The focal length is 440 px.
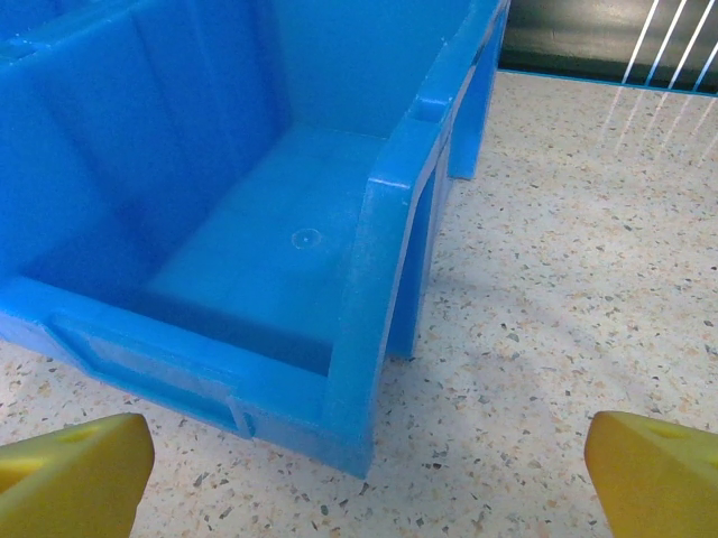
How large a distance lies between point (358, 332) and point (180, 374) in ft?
0.22

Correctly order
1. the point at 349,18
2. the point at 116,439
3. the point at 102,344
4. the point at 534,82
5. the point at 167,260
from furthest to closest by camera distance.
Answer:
the point at 534,82 > the point at 349,18 > the point at 167,260 > the point at 102,344 > the point at 116,439

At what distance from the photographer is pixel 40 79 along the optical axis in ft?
0.50

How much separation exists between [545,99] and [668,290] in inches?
7.83

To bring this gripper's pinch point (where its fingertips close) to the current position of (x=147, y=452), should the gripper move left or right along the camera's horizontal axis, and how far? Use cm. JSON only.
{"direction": "left", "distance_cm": 4.7}

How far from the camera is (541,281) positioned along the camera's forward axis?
21.8 centimetres

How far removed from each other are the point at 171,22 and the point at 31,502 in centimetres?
20.6

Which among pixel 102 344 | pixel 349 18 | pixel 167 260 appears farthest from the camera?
pixel 349 18

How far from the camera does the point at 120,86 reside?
182mm

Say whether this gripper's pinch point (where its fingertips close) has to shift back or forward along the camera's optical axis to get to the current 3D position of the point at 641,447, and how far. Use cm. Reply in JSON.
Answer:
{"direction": "back", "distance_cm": 1.7}

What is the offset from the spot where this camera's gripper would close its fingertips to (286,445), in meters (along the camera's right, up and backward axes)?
(-0.025, -0.021, -0.048)

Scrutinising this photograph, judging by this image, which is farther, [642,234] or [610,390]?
[642,234]

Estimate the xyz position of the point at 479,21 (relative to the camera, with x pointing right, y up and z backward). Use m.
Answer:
(0.043, 0.091, -0.157)

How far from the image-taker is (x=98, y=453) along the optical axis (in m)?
0.08

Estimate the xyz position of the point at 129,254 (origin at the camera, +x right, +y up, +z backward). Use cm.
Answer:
(-10.9, 0.9, -20.6)

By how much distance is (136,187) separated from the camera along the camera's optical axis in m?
0.20

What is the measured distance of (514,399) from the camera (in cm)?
17.7

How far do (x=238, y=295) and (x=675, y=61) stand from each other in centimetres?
39.8

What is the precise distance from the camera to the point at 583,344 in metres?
0.19

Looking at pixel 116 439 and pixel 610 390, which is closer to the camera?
pixel 116 439

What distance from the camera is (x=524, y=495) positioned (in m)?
0.15

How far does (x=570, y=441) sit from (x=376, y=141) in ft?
0.71

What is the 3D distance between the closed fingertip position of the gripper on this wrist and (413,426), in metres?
0.09

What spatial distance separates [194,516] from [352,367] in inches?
3.70

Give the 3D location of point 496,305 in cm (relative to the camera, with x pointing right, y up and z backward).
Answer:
(6.5, -1.5, -20.9)

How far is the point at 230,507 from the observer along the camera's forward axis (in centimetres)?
15.4
